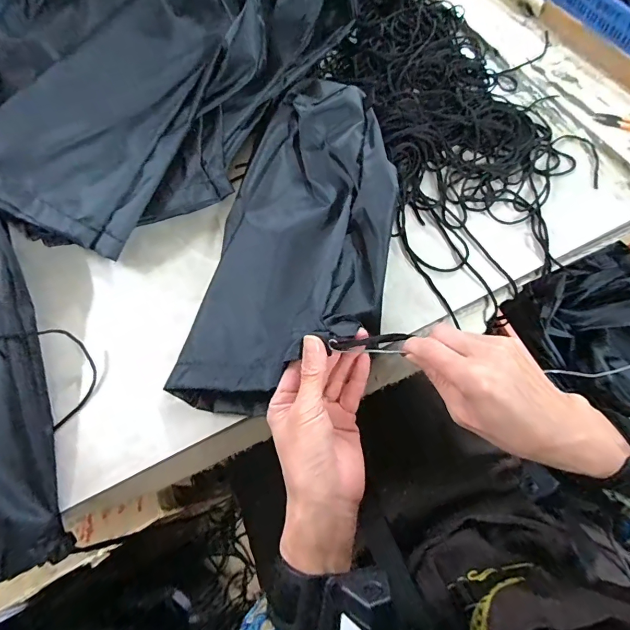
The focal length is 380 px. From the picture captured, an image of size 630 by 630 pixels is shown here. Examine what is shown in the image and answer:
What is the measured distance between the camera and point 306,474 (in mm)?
279

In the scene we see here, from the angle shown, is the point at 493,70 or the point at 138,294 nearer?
the point at 138,294

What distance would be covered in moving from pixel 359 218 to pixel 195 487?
1.941ft

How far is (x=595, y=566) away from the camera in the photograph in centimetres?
41.1

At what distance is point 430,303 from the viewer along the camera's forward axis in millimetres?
434

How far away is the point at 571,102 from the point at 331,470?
58.6 centimetres

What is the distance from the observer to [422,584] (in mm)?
415

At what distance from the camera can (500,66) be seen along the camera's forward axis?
53.8 cm

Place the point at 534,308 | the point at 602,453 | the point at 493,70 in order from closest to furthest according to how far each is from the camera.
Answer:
the point at 602,453, the point at 493,70, the point at 534,308

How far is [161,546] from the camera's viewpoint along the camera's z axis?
0.736 m

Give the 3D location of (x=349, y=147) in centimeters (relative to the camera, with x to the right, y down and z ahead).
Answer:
(4.4, -21.4, 45.0)

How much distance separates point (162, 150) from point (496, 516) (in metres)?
0.581

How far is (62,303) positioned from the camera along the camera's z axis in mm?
469

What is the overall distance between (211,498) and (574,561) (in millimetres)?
579

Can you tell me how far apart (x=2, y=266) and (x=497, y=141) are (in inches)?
24.52

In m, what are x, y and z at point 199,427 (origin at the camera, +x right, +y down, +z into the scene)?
(-0.116, 0.108, 0.415)

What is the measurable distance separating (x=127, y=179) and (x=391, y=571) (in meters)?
0.533

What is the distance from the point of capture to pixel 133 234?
49.2 centimetres

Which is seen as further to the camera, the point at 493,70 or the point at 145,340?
the point at 493,70

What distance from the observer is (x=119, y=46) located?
0.485 meters

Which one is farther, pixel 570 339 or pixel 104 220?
pixel 570 339

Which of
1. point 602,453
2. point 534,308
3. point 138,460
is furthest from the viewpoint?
point 534,308

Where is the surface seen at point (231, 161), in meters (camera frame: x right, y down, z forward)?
(-0.116, -0.222, 0.517)
